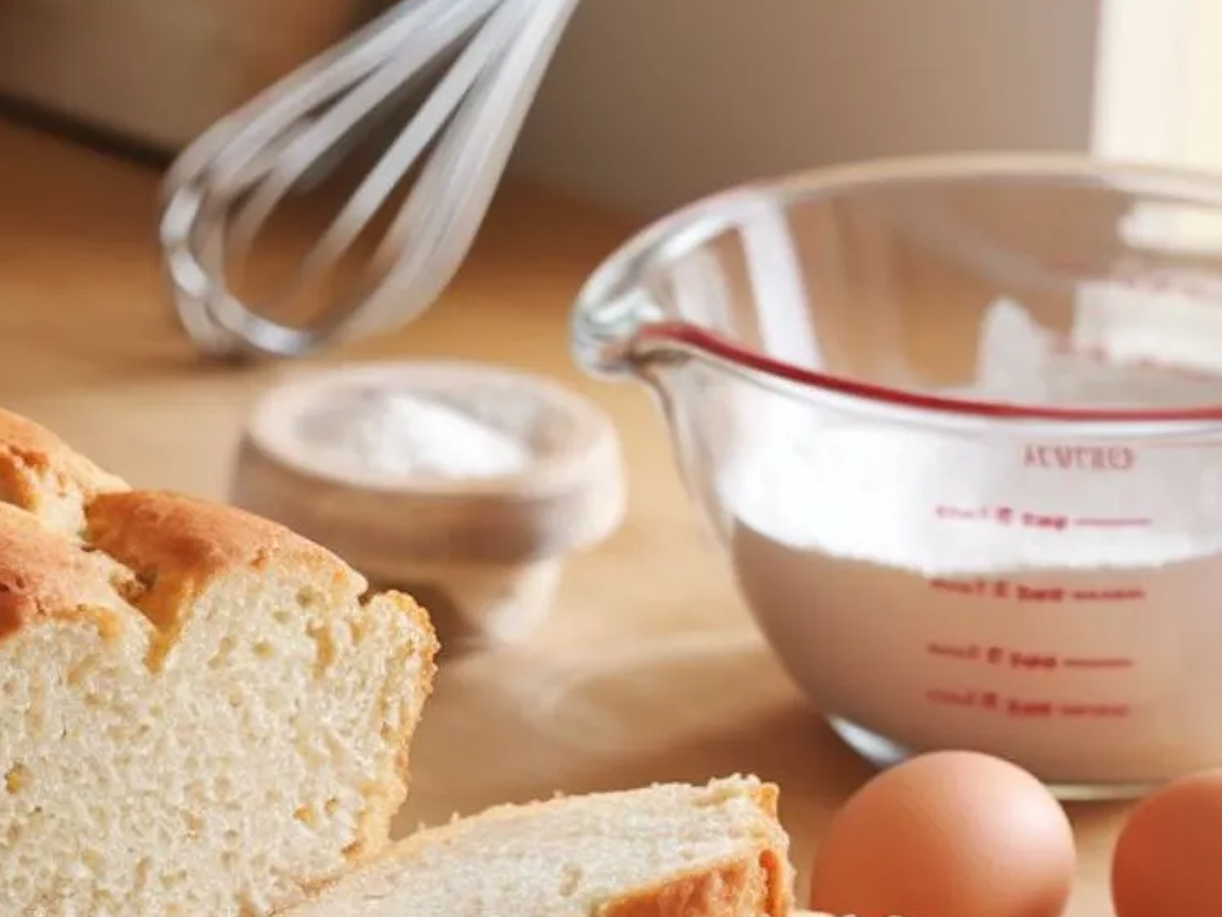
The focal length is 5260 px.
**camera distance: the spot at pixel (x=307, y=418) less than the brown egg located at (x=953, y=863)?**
no

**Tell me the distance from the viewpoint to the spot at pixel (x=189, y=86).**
Looks like 140.5 cm.

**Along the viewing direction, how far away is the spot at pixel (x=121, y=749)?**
It's 87.1 cm away.

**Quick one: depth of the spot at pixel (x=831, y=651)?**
101.3 cm, roughly.

